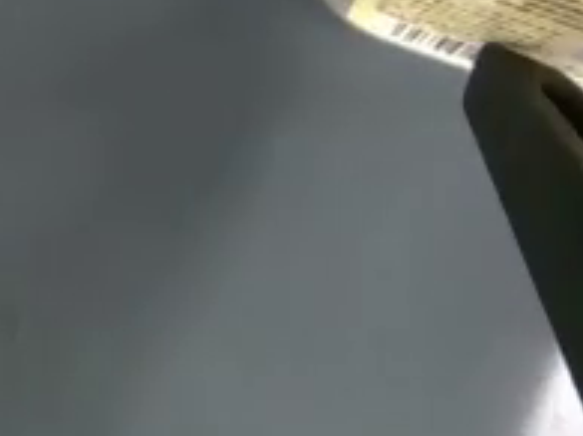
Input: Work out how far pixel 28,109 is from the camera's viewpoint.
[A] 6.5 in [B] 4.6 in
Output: [A] 6.5 in
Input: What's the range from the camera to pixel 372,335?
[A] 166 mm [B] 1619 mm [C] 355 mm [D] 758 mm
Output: [A] 166 mm
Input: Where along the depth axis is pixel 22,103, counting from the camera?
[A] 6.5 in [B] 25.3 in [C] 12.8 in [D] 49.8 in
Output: [A] 6.5 in
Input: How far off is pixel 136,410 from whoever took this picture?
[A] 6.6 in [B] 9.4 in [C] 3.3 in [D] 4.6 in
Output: [A] 6.6 in
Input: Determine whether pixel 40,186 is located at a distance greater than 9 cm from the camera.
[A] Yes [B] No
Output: [A] Yes
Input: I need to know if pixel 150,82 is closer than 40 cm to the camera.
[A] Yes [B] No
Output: [A] Yes
